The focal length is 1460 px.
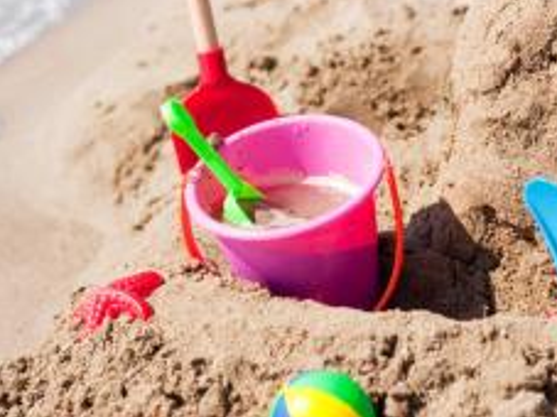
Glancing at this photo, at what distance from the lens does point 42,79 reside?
16.5 feet

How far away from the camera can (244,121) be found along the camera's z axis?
358 cm

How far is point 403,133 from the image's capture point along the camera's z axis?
385 centimetres

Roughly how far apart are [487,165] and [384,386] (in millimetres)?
620

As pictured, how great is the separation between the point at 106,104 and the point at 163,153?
1.24 feet

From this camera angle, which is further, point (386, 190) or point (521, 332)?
point (386, 190)

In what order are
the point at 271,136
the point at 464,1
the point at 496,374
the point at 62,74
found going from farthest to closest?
the point at 62,74
the point at 464,1
the point at 271,136
the point at 496,374

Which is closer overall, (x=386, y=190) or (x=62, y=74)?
(x=386, y=190)

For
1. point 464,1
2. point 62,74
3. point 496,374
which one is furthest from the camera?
point 62,74

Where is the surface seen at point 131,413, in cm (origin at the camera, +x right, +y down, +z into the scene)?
(-28, 39, 286)

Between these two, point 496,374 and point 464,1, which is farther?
point 464,1

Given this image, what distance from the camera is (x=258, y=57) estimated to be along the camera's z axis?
4.42 metres

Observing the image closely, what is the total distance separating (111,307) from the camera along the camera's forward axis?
315 centimetres

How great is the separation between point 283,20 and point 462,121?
60.1 inches

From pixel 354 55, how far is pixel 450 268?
1.09 meters

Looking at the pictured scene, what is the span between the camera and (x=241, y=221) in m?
3.23

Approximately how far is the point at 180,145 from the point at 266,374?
80 centimetres

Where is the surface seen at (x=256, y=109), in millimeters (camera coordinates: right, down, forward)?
(-54, -245, 3600)

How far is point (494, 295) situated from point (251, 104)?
0.82 meters

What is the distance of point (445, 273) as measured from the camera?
321cm

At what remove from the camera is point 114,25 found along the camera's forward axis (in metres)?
5.29

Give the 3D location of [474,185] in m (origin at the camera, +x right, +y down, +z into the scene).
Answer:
(0.43, -0.05, 3.14)

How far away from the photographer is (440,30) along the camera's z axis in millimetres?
4108
